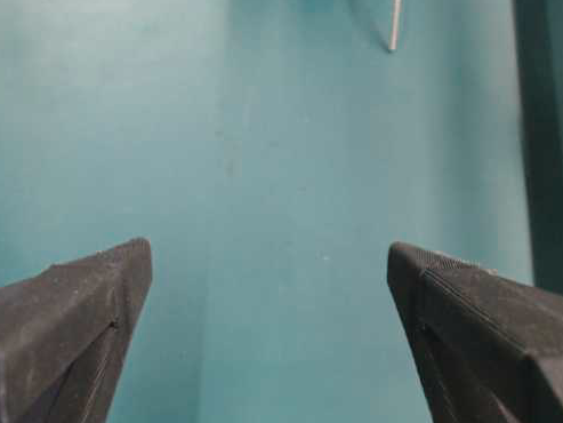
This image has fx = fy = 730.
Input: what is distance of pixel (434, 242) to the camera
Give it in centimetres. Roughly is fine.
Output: 24
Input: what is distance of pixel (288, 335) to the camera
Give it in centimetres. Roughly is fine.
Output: 23
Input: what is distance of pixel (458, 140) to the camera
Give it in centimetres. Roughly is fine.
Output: 26
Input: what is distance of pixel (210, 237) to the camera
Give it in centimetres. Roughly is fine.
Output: 24
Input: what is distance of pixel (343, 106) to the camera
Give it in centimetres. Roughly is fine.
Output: 26
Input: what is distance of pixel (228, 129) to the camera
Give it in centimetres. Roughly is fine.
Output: 25
